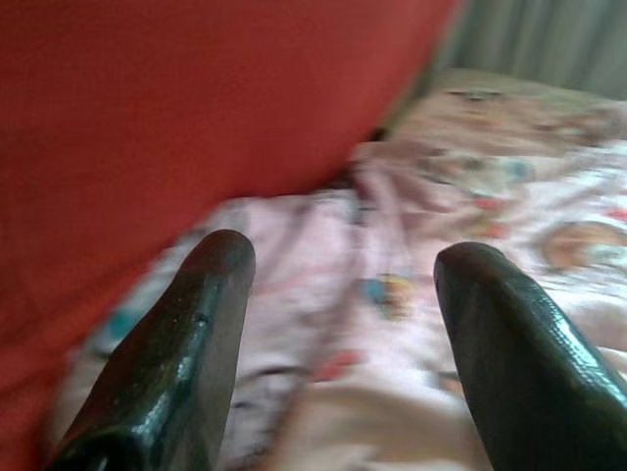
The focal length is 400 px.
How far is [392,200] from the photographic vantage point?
0.665m

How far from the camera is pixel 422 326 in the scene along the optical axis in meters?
0.390

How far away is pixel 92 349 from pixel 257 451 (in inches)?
6.09

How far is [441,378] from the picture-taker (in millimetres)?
355

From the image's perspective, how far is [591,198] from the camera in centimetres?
73.5

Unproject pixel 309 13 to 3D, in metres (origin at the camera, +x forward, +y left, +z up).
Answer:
(0.276, 0.005, 0.156)

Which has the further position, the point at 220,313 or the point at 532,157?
the point at 532,157

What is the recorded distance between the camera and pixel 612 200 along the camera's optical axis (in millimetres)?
745

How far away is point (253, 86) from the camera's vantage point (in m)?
0.280

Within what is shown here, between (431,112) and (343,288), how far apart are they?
0.732 m

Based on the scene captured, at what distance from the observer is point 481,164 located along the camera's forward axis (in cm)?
76.4

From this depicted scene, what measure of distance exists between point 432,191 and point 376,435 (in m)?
0.495

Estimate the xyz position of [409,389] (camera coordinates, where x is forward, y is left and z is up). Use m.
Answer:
(0.290, -0.069, -0.112)

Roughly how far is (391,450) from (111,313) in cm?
24.3

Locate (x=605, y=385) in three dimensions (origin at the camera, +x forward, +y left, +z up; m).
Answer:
(0.055, -0.041, -0.021)

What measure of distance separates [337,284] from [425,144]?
0.498m

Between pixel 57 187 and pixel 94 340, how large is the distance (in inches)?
7.13

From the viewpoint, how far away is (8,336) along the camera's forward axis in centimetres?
21.3

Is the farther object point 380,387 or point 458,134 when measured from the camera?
point 458,134

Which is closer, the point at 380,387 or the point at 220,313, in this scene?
the point at 220,313

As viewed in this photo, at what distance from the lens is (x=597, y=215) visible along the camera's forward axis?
27.22 inches

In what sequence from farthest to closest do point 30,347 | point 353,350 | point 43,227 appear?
point 353,350
point 30,347
point 43,227

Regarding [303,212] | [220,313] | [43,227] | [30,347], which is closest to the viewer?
[220,313]
